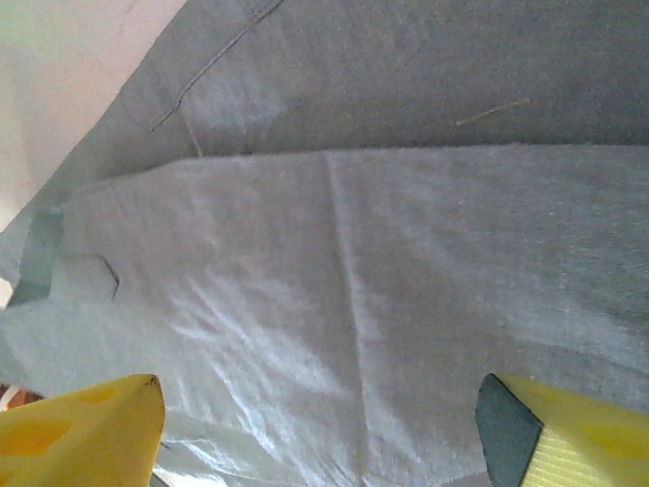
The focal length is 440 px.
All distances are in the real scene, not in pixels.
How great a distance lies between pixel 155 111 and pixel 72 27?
7.8 cm

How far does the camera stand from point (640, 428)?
0.230 ft

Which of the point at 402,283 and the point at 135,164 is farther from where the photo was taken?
the point at 135,164

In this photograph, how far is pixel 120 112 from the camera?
0.233 m

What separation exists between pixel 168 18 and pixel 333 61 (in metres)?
0.091

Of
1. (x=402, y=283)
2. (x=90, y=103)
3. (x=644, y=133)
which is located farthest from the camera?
(x=90, y=103)

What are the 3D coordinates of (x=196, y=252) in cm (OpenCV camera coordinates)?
(-5.9, 0.4, 20.2)

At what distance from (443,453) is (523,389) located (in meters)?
0.091

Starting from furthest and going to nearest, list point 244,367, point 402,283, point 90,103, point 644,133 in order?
point 90,103 > point 244,367 > point 402,283 > point 644,133

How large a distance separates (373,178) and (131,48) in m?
0.150

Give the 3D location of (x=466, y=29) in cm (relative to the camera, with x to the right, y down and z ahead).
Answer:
(4.2, -6.4, 12.9)

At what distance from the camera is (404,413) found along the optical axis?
0.533ft

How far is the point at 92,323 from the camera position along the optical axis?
0.256 m

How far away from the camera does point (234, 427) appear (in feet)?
0.743

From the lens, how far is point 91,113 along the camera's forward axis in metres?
0.251

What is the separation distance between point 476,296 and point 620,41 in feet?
0.259

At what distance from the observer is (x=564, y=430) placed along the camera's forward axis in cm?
6.8

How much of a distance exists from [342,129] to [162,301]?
5.05 inches

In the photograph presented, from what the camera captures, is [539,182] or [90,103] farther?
[90,103]

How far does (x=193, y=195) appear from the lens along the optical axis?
0.647 ft

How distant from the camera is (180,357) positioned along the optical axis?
226 millimetres

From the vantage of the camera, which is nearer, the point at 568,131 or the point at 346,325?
the point at 568,131

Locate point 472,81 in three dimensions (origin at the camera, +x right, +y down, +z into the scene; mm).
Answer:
(45, -50, 133)
